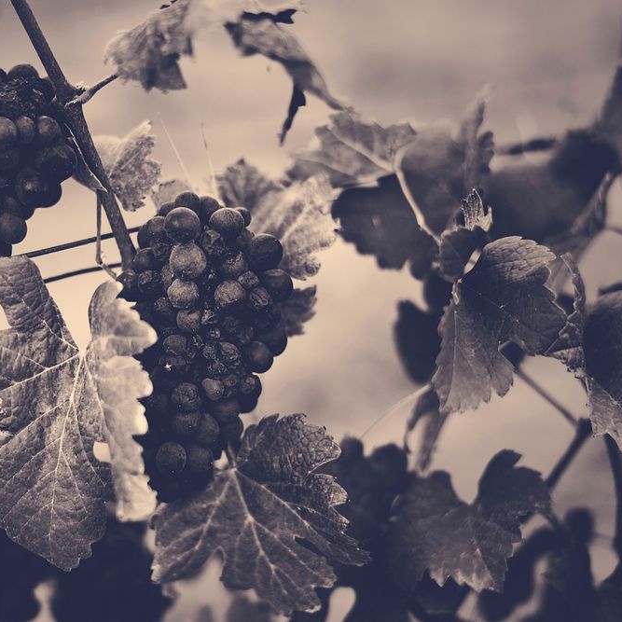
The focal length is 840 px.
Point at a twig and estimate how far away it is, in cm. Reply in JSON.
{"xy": [618, 484], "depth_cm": 46.7}
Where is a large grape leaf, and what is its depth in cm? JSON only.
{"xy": [48, 414], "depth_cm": 35.3}
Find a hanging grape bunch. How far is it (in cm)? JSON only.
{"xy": [204, 332], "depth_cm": 35.3}
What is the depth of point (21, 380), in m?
0.352
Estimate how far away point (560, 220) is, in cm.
49.1
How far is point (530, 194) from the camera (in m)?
0.494
